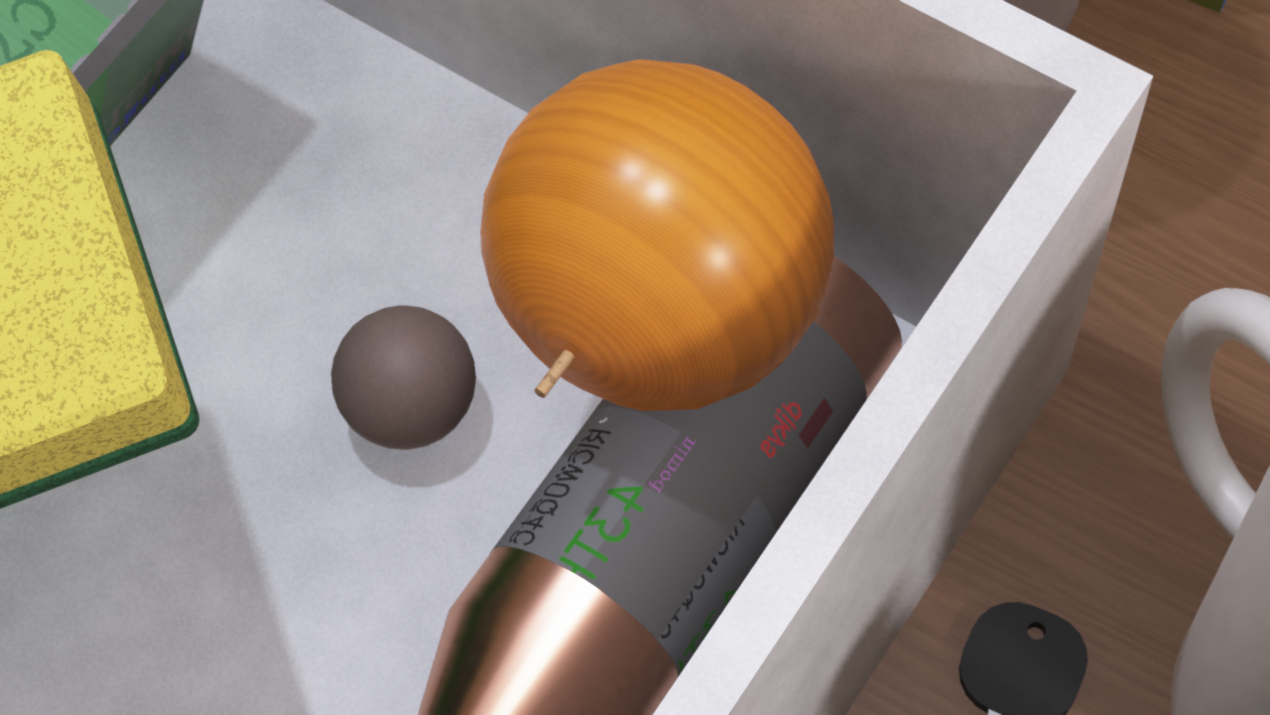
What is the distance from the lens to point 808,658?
0.434 meters

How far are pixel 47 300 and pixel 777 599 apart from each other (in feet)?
0.459

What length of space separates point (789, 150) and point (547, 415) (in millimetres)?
114

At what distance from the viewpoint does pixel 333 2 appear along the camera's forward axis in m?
0.597

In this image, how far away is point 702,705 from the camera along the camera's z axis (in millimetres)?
392

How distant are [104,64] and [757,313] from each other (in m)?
0.158

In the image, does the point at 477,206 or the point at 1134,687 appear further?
the point at 477,206

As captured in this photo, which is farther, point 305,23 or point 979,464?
point 305,23

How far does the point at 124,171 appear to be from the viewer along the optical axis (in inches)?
22.80

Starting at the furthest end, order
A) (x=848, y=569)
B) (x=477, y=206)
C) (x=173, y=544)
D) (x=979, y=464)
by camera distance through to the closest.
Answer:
(x=477, y=206) > (x=173, y=544) > (x=979, y=464) > (x=848, y=569)

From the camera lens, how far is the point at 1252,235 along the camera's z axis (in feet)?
1.857

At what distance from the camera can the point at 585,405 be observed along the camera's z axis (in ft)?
1.796

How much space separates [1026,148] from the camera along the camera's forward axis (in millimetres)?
469

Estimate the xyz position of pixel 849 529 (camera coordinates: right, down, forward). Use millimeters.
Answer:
(36, 29, 405)

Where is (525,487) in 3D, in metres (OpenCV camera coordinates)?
(-0.024, 0.029, 0.539)

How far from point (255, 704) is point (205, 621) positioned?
2.3cm

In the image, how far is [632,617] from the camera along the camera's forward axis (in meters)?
0.478

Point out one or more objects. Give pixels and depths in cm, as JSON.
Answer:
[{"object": "ball", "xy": [403, 377], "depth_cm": 51.8}]
